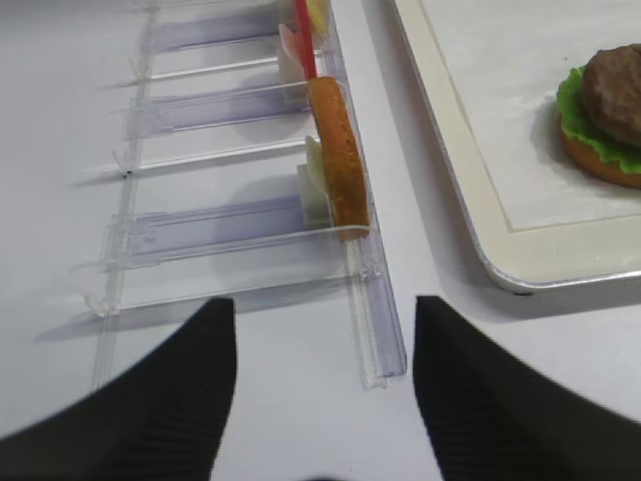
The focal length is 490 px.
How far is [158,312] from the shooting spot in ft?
1.025

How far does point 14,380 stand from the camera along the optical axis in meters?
0.296

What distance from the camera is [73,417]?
6.9cm

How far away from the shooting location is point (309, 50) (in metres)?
0.360

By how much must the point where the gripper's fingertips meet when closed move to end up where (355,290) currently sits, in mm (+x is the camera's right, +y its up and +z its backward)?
(20, -18, -187)

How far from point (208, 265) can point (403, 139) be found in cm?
17.3

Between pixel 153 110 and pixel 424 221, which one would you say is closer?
pixel 424 221

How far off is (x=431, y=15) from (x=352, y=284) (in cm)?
28.5

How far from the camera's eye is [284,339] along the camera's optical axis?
294 mm

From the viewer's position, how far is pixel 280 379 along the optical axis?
0.280m

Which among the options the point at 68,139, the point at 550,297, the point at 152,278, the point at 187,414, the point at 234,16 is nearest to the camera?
the point at 187,414

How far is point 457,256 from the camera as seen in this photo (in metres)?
0.315

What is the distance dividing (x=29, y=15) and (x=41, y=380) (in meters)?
0.414

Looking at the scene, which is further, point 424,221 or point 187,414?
point 424,221

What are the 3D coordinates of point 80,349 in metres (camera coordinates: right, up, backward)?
(-0.148, -0.081, -0.303)

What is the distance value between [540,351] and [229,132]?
0.892 ft

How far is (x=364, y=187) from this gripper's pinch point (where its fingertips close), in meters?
0.150

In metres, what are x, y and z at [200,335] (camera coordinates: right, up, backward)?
(-0.023, -0.023, -0.095)

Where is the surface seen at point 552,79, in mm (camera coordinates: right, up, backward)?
(184, 110, -394)

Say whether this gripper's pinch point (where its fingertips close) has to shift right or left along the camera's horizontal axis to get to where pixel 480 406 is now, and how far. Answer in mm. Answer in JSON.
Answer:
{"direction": "right", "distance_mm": 24}

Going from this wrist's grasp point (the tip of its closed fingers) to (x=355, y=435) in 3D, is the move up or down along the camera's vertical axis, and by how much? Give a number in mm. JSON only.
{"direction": "down", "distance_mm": 86}

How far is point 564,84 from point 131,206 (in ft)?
1.079

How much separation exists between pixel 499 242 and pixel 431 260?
45mm

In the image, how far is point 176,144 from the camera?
0.395 meters

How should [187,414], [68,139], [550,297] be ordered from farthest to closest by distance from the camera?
[68,139], [550,297], [187,414]

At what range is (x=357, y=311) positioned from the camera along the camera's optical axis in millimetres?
300
